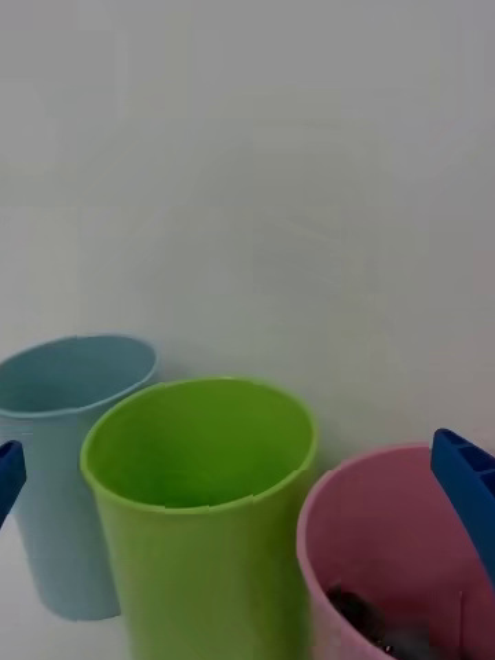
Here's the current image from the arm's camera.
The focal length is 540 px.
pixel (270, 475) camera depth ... 0.447 meters.
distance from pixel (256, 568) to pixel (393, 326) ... 0.197 meters.
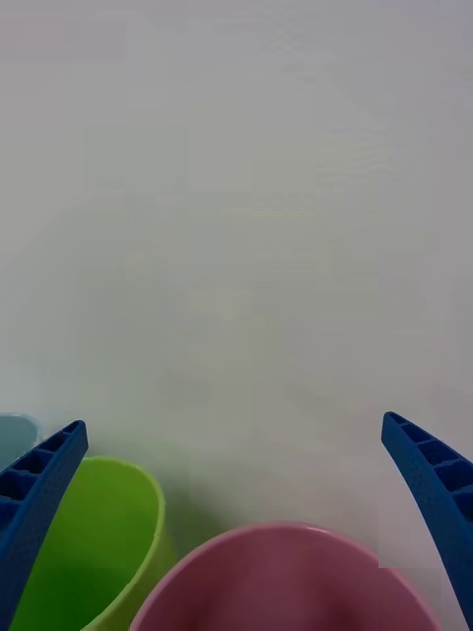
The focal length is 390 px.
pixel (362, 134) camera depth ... 0.248 meters.
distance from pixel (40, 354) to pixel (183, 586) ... 0.292 meters.
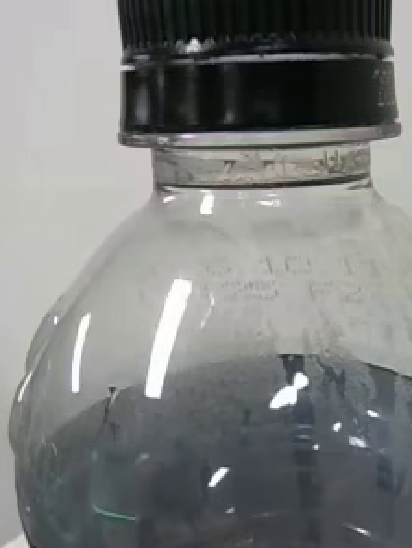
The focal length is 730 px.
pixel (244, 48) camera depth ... 0.079 meters.
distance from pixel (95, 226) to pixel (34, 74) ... 0.145 meters.
